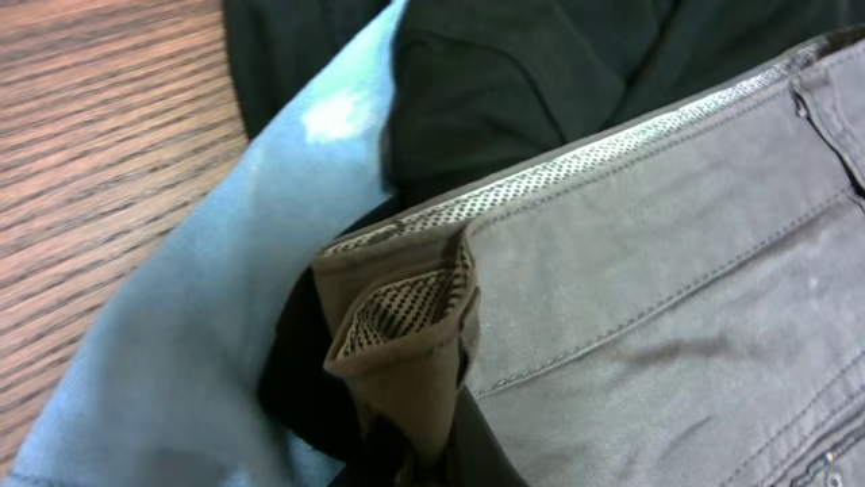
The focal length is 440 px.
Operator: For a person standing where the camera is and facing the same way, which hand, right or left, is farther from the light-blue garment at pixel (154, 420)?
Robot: Right
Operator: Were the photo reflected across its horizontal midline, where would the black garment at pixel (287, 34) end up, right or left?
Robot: Left
